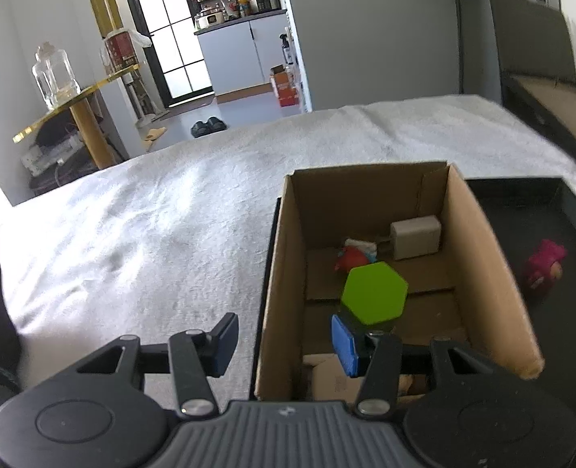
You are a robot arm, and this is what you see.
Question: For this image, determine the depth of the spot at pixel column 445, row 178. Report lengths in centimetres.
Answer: 24.5cm

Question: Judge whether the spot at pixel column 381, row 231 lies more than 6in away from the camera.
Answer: Yes

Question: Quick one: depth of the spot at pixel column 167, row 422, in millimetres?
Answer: 52mm

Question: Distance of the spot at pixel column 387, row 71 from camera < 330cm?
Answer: Yes

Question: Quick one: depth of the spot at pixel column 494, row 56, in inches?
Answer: 40.9in

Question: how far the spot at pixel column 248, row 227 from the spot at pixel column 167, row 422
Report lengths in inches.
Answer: 13.2in

